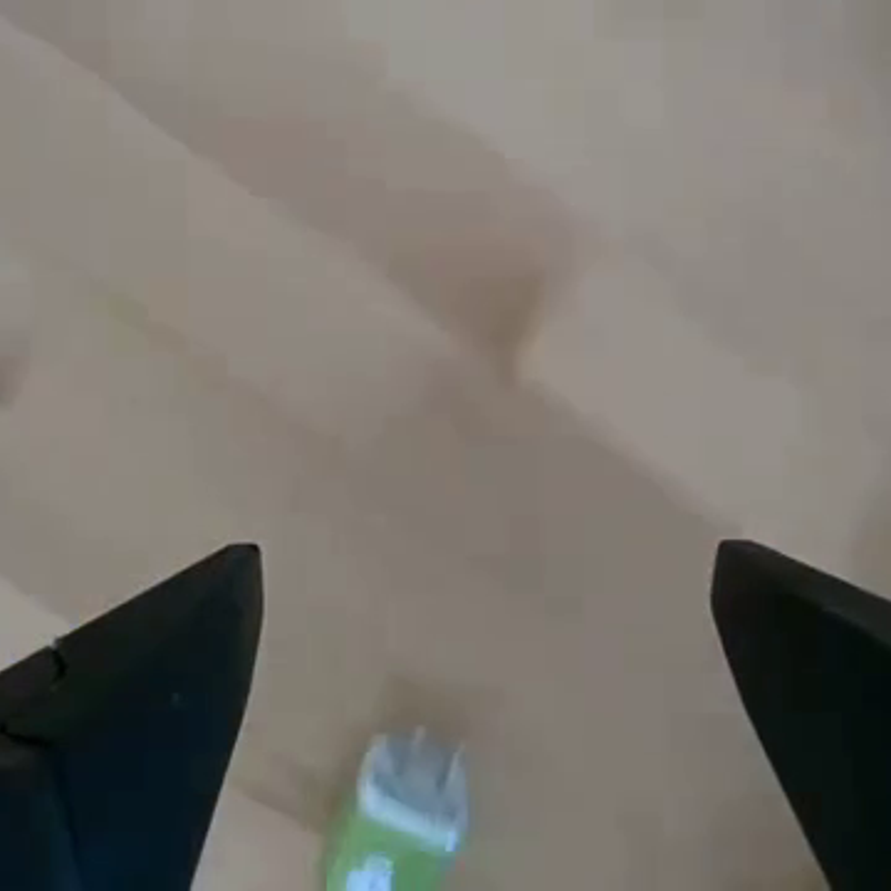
The in-plane displacement between the gripper axis and the green block at [397, 813] amounts to 1.8 cm left and 12.0 cm down.
